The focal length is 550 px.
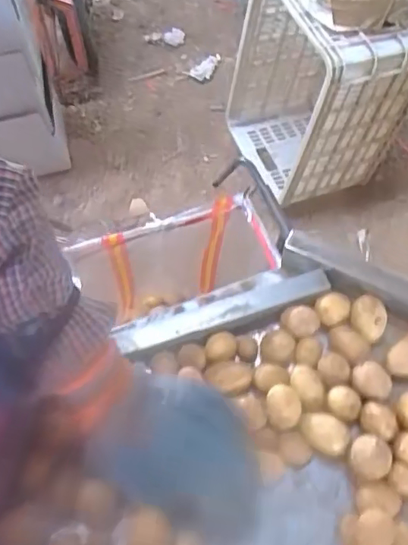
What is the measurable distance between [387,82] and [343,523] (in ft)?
3.051

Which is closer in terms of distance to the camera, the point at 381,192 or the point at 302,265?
the point at 302,265

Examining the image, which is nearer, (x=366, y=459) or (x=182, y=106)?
(x=366, y=459)

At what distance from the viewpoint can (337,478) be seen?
57.6cm

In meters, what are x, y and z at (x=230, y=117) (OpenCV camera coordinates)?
(0.078, -0.452, 1.579)

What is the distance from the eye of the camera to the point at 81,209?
60.96 inches

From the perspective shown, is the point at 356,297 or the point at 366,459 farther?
the point at 356,297

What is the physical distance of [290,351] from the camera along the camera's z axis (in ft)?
1.988

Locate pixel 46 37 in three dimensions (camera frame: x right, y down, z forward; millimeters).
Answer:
(-439, -655, 1496)

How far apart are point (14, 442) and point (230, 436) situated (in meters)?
0.219

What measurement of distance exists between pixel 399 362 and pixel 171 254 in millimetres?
431

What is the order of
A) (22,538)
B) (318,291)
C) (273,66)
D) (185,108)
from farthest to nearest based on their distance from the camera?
(185,108)
(273,66)
(318,291)
(22,538)

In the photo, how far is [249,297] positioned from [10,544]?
1.077ft

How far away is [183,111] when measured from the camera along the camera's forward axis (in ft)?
5.366

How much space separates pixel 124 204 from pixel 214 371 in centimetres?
101.1

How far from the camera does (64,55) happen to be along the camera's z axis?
1606 mm

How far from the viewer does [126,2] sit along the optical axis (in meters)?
1.811

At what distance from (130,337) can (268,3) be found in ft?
3.260

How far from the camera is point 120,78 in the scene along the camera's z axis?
66.35 inches

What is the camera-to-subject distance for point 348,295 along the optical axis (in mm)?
636

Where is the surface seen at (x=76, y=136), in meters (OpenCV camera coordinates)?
(-0.371, -0.400, 1.592)

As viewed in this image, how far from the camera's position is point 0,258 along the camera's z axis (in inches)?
16.36

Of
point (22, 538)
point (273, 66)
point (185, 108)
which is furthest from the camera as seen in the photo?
point (185, 108)
